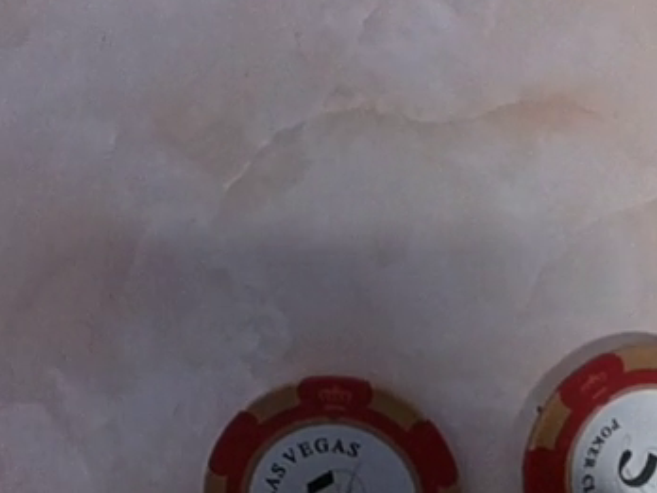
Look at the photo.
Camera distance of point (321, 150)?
4 in

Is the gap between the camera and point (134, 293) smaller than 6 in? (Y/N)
Y

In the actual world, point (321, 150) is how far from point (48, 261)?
2 in

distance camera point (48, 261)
4 in

